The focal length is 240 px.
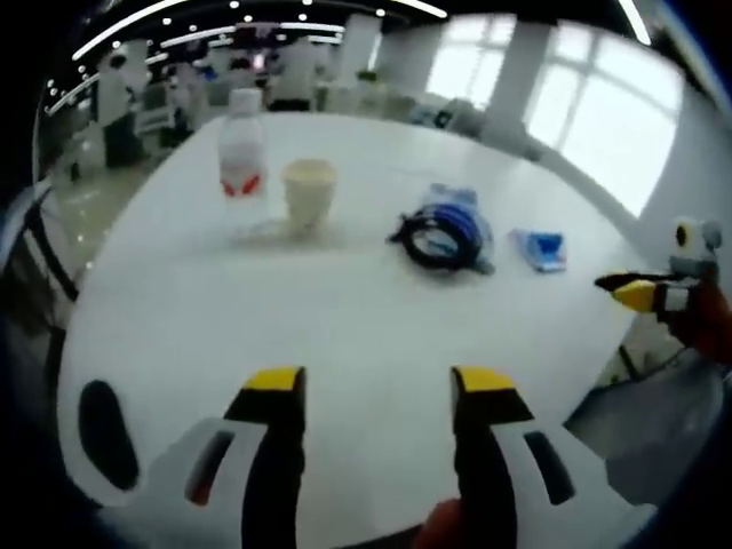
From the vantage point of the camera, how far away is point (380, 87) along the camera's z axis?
248.4 centimetres

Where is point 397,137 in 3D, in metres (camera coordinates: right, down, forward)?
(0.074, -0.448, 0.751)

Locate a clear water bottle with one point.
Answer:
[243, 152]

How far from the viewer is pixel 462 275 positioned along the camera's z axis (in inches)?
12.06

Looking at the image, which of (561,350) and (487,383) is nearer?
(487,383)

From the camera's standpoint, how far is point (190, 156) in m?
0.413

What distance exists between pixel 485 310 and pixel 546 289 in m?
0.161

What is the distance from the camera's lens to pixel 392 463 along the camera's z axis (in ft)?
0.454

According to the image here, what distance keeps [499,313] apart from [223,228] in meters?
0.368

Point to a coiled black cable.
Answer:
(432, 243)

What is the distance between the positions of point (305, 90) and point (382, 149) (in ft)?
6.666

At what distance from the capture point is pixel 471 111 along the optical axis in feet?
6.286

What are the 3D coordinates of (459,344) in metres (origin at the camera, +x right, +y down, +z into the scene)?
(0.084, 0.077, 0.228)

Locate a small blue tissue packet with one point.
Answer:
(540,247)

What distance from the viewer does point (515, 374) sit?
0.212 m

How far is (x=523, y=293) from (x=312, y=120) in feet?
2.745

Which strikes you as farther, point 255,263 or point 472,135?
point 472,135

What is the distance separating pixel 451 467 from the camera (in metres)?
0.139

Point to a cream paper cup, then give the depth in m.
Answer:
(309,195), 0.250 m

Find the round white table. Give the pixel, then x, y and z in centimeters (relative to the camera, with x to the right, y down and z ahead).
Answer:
(343, 309), at (-3.1, 3.9, 23.1)

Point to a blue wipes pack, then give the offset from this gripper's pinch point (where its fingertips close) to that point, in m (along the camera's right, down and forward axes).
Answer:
(458,217), offset (0.129, -0.128, 0.231)

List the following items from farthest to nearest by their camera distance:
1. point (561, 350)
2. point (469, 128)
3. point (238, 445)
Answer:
point (469, 128), point (561, 350), point (238, 445)

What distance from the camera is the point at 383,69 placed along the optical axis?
13.676ft
